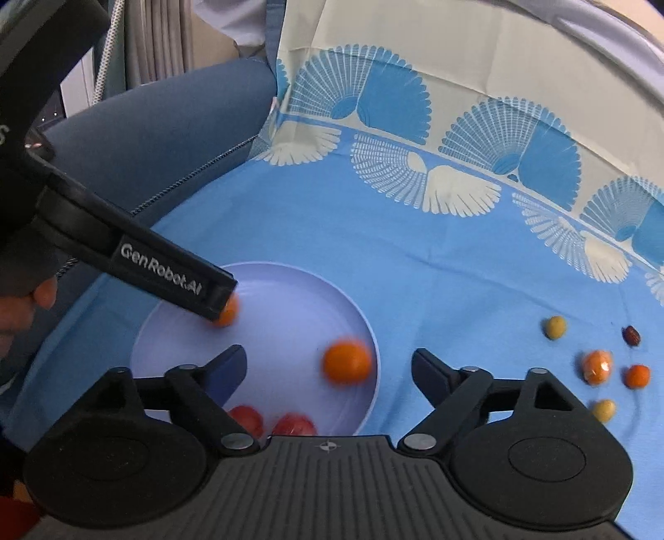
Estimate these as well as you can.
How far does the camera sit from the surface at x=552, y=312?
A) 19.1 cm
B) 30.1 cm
B) 30.1 cm
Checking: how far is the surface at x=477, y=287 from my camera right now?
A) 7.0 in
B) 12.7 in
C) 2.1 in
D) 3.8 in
B) 12.7 in
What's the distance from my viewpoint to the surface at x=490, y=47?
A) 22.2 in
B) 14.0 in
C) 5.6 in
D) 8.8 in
B) 14.0 in
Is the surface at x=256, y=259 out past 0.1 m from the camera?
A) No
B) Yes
B) Yes
